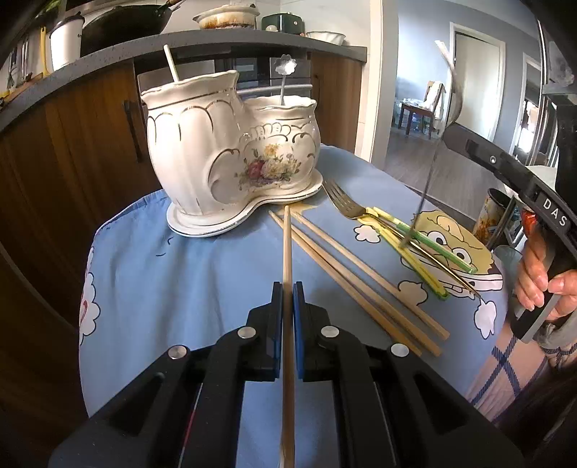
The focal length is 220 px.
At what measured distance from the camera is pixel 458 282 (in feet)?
0.544

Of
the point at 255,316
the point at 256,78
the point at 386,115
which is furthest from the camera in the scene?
the point at 386,115

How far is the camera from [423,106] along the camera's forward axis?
2.258 metres

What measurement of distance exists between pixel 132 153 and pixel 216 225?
37.7 cm

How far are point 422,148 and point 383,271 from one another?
2635 millimetres

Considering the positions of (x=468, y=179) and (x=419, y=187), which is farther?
(x=468, y=179)

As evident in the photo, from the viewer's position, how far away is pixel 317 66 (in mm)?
659

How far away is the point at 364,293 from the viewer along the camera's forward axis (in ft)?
0.546

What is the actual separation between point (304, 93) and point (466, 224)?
127.1cm

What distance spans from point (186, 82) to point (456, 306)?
0.279m

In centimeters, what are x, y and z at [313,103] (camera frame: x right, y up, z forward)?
(2.7, 13.0, 18.9)

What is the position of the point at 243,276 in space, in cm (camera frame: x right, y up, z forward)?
(-3.5, -3.4, 18.2)

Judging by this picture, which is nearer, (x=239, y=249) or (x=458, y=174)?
(x=239, y=249)

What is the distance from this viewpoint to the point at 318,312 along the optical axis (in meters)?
0.093

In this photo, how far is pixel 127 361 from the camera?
11.2 centimetres

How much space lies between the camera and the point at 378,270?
0.185m

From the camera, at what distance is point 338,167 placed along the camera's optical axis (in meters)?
0.330

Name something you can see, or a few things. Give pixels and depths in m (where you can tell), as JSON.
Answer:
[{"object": "wooden chopstick", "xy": [287, 245]}, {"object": "white floral two-pot ceramic holder", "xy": [231, 151], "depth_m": 0.161}, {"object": "gold fork", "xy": [346, 207], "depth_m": 0.249}, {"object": "blue cartoon cloth", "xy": [173, 274], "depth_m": 0.178}, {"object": "flower-topped spoon", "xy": [285, 67], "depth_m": 0.215}]
